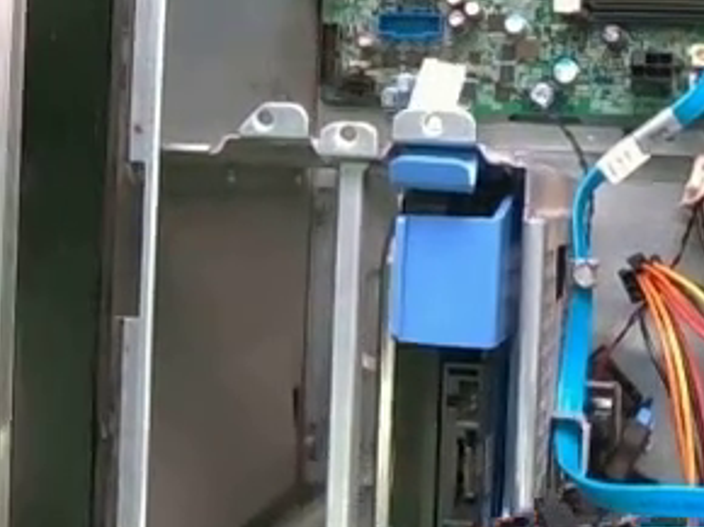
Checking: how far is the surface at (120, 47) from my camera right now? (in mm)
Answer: 204 millimetres.
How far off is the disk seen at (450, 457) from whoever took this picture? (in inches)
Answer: I'd estimate 8.1 inches.
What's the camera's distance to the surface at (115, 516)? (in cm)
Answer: About 21.3 centimetres.
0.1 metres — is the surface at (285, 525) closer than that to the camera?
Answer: no
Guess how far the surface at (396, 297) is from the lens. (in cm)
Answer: The camera is 20.1 centimetres from the surface at (396, 297).
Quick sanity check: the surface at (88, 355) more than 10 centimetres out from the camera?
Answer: yes
